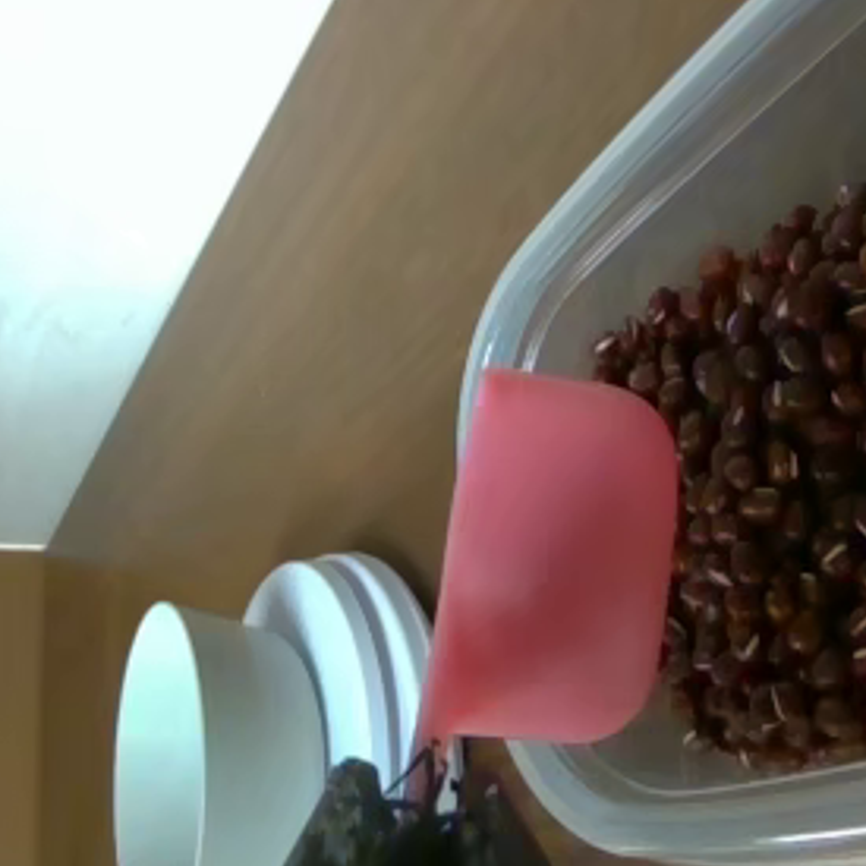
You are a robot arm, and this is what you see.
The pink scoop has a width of 2.5 centimeters.
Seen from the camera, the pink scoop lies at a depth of 10.9 centimeters.
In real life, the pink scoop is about 4.0 centimeters long.
